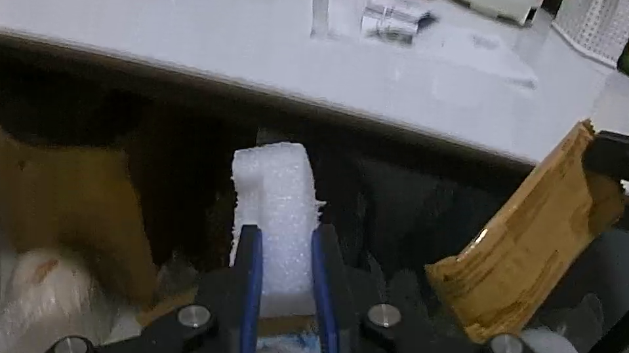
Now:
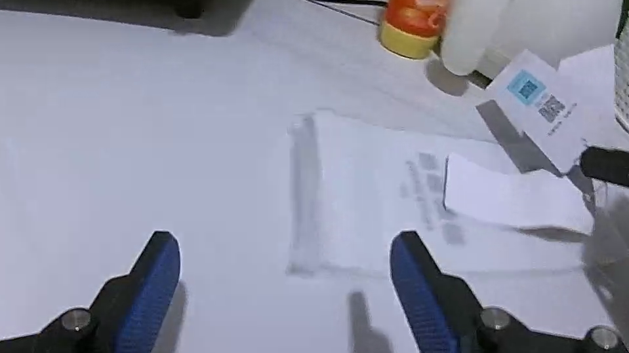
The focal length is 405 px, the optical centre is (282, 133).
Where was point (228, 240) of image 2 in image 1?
[275, 25]
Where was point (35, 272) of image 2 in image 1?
[162, 27]
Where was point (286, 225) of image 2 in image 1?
[307, 25]
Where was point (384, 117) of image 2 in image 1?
[372, 0]
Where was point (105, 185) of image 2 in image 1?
[202, 3]
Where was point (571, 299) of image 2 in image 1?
[493, 92]
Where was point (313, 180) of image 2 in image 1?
[324, 13]
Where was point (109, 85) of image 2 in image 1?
out of view
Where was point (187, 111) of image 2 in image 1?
out of view
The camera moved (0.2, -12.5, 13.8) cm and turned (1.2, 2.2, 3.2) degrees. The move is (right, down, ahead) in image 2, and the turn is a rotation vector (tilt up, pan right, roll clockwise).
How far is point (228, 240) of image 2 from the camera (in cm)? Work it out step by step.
Same point in image 1: (275, 25)
Lens distortion: small
Without the rotation = (275, 25) rotated by (-1.2, -2.2, -3.2) degrees = (254, 35)
Shift in y = 35 - 240 = -205 px
Pixels from centre = 35 - 133 = -98 px
Depth = (focal length · move down - pixels from centre · move ahead) / shift = (405 · (-12.5) - (-98) · 13.8) / (-205) = (-5062.5 - (-1352.4)) / (-205) = -3710.1 / (-205) = 18.1 cm
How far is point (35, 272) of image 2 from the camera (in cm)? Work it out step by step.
Same point in image 1: (162, 27)
Lens distortion: too large to triangulate
Depth by eye ≈ 13.9 cm
